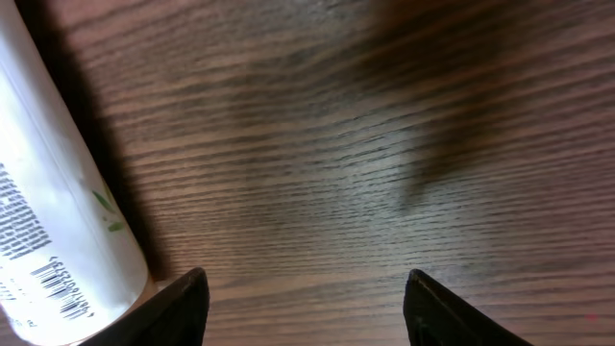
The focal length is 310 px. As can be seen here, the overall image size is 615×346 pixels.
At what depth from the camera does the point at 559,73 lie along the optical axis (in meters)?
0.07

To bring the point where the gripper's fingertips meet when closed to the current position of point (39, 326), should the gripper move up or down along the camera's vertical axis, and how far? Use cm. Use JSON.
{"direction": "down", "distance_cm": 1.8}

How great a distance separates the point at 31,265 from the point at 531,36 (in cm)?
15.5

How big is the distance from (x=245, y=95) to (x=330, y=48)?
29 millimetres

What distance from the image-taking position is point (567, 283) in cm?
11.0

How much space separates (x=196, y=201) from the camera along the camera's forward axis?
0.13 meters

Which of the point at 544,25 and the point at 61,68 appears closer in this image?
the point at 544,25

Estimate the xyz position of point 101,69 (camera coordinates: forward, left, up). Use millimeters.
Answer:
(100, 66, 33)

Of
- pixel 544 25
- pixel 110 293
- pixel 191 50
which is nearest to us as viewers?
pixel 544 25

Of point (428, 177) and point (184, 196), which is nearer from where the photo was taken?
point (428, 177)

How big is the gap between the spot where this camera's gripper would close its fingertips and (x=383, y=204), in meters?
0.04

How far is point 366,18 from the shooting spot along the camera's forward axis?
0.252 ft

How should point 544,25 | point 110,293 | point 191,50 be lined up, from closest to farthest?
point 544,25, point 191,50, point 110,293

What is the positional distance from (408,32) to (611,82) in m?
0.05

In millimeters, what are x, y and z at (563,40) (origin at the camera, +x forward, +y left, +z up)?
(71, -59, 30)

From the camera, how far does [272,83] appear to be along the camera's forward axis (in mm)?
91

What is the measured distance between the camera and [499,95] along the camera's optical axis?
0.263 ft

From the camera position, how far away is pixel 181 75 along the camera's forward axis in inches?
3.77

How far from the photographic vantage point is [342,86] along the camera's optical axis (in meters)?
0.09

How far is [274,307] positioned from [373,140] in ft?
0.35

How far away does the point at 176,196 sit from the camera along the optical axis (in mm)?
127

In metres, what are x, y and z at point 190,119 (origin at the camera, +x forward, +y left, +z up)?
(0.104, 0.038, 0.017)

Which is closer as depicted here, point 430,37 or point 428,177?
point 430,37

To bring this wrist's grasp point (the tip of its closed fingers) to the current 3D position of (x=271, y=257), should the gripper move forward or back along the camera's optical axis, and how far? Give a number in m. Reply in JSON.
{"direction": "forward", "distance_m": 0.041}

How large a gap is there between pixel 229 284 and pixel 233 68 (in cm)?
10.7

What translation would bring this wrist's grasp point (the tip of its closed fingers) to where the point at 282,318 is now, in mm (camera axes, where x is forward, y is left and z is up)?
(68, 12, -42)
